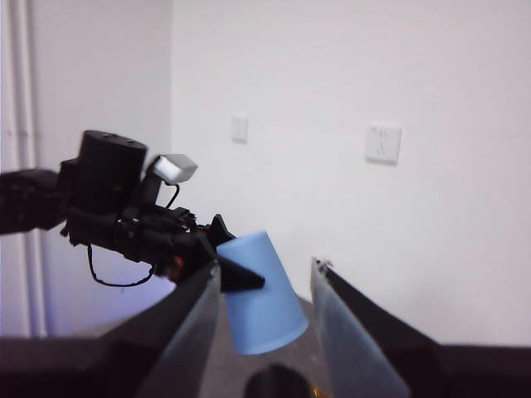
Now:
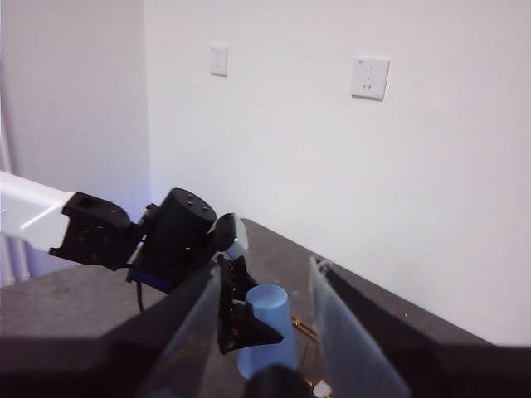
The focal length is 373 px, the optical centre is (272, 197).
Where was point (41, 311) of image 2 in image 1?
hidden
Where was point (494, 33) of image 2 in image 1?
[500, 103]
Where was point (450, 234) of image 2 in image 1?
[472, 297]
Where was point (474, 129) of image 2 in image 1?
[489, 192]
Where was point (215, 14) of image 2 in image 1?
[236, 87]
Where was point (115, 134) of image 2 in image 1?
hidden
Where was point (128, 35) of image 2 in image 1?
[156, 105]
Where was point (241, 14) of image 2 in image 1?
[260, 87]
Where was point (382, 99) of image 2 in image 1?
[395, 162]
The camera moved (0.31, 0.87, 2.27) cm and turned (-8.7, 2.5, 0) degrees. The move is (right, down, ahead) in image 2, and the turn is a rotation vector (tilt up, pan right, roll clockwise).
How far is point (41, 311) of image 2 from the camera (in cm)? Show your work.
In image 1: hidden, so can't triangulate
Estimated depth ≈ 75.7 cm
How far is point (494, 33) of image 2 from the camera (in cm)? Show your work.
In image 1: (500, 103)
Lens distortion: small
Corrected for the turn = (500, 103) rotated by (8.7, -2.5, 0) degrees = (489, 43)
Shift in y = 43 − 33 = 10 px
Pixels from centre = 43 − 197 = -154 px
Depth = (focal length × move down − pixels from centre × move ahead) ÷ shift = (373 × 0.87 − (-154) × 2.27) ÷ 10 = (324.51 − (-349.58)) ÷ 10 = 674.09 ÷ 10 = 67.4 cm
